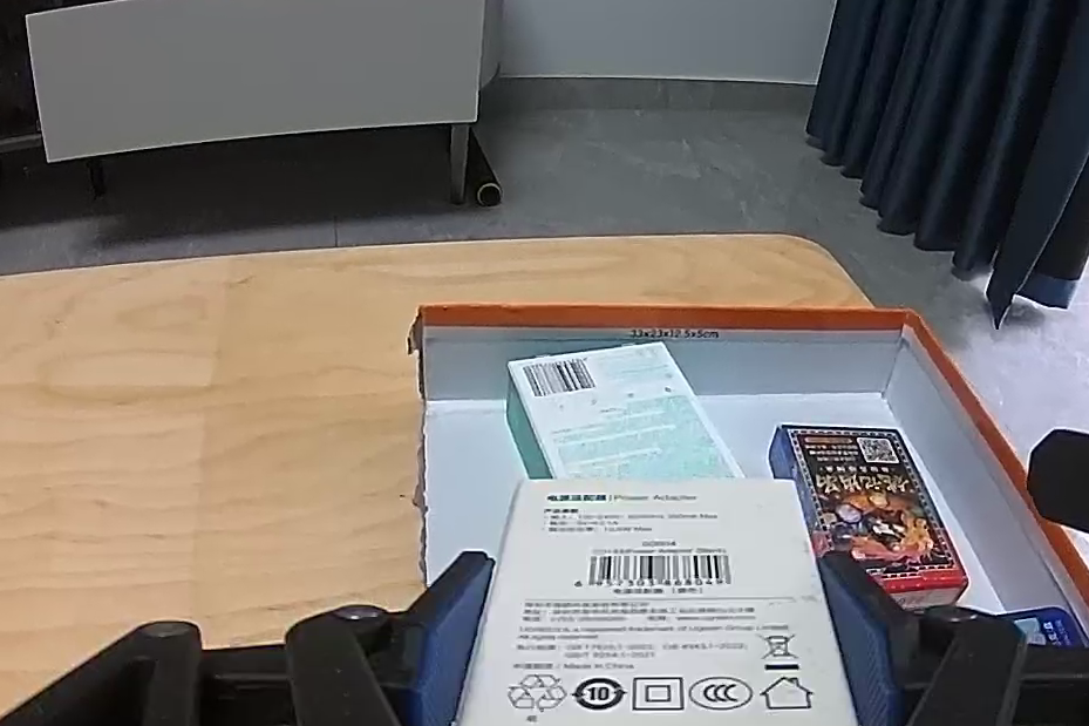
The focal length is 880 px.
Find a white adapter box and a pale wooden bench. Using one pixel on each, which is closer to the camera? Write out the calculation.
White adapter box: pixel (657, 616), depth ≈ 11.7 cm
Pale wooden bench: pixel (76, 452), depth ≈ 31.4 cm
Depths: 11.7 < 31.4
Closer: white adapter box
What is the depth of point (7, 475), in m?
0.295
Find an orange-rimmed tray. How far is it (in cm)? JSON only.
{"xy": [939, 423], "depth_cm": 37.2}
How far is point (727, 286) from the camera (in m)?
0.486
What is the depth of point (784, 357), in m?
0.394
